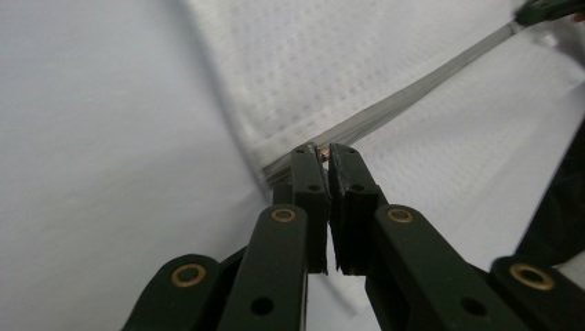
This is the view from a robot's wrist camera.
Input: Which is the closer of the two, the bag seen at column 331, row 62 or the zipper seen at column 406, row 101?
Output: the bag
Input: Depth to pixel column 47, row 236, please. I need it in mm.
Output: 93 millimeters
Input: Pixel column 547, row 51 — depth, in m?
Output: 0.262 meters
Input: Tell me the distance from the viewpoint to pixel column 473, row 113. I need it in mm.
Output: 205 millimeters
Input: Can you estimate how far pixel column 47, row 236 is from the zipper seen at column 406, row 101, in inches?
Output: 6.9 inches
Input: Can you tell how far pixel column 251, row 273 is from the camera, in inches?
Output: 2.0 inches
